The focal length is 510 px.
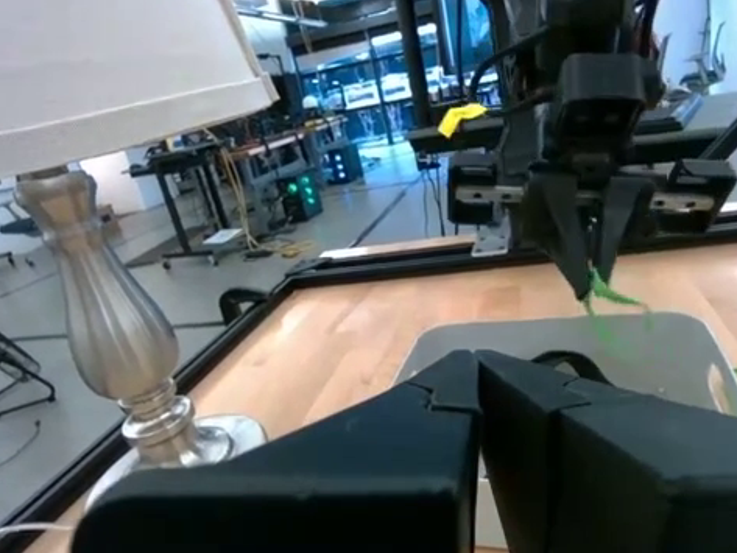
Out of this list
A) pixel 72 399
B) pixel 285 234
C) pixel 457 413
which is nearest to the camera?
pixel 457 413

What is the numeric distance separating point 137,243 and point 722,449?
524.3 cm

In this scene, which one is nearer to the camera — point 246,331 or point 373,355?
point 373,355

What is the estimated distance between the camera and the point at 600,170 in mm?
316

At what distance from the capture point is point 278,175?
14.485 feet

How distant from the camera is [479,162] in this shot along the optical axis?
1.087 ft

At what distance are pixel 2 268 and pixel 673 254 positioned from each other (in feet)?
19.326

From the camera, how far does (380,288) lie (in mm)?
716

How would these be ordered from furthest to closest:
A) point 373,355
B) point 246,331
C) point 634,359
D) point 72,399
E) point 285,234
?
point 285,234
point 72,399
point 246,331
point 373,355
point 634,359

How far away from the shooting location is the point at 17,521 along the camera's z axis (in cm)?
39.1

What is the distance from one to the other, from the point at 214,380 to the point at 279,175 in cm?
400.6

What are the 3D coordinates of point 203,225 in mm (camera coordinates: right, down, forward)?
(-1473, -464, 4730)

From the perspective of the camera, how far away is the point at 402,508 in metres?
0.039

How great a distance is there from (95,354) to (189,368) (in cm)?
26.2

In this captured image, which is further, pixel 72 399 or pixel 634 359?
pixel 72 399

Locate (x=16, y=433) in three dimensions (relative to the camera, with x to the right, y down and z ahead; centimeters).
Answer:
(-155.6, 70.1, 239.5)

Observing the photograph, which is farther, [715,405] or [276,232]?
[276,232]

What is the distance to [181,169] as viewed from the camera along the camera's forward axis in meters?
4.129

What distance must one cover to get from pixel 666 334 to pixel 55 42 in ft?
1.194

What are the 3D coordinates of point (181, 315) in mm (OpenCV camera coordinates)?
(-1170, 247, 3322)

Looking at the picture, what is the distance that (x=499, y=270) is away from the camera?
0.676 meters

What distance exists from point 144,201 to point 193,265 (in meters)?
0.951

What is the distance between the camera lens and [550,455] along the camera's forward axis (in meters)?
0.066
